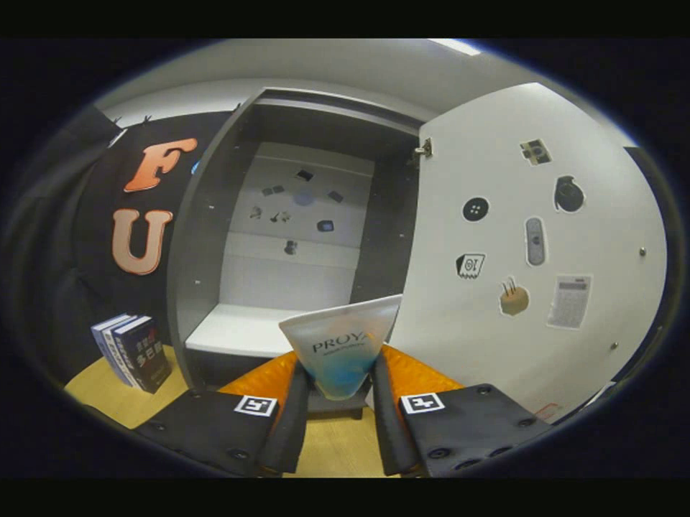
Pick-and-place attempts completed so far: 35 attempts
[request] The tube seen at column 340, row 340 vs the spot at column 272, row 253: is the first one nearer the camera? Yes or no?
[reply] Yes
[request] Let me know the depth of the spot at column 265, row 388. I need it in inches. Number only.
[reply] 3.5
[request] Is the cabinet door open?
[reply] Yes, the cabinet door is open.
[request] quick check: the spot at column 279, row 269 or the spot at column 348, row 309 closer to cam?
[reply] spot at column 348, row 309
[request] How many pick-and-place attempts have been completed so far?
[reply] 35 attempts have been completed so far.
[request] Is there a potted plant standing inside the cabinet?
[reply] No, there isn't.
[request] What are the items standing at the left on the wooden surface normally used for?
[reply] Reading
[request] Which is farther from the spot the photo was taken from, the spot at column 390, row 392 or the spot at column 352, row 369?
[reply] spot at column 352, row 369
